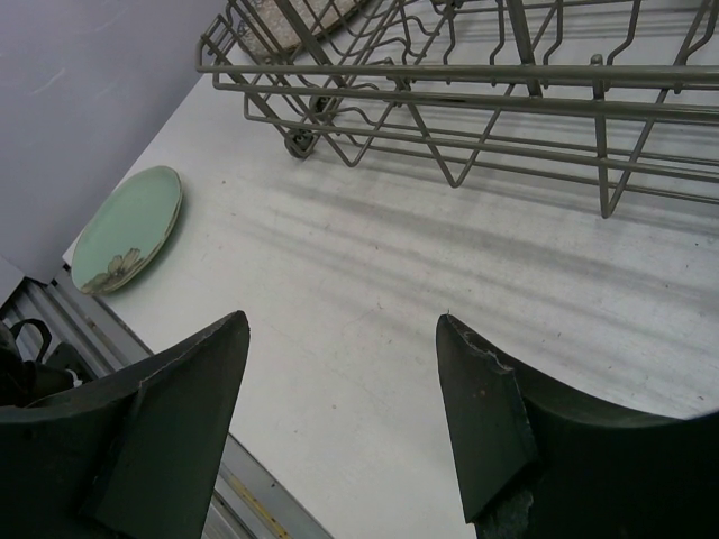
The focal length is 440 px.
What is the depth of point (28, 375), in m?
0.434
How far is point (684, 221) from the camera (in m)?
0.281
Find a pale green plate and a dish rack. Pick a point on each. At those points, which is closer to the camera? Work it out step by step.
Pale green plate: at (133, 224), depth ≈ 59.8 cm
Dish rack: at (467, 53), depth ≈ 44.0 cm
Compare the depths: 44.0 < 59.8
Closer: dish rack
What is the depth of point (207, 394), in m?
0.110
